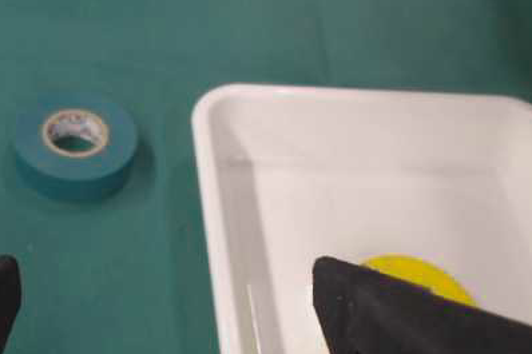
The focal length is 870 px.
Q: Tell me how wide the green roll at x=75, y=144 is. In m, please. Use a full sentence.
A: To fit around the green roll at x=75, y=144, the fingers should spread 0.066 meters.
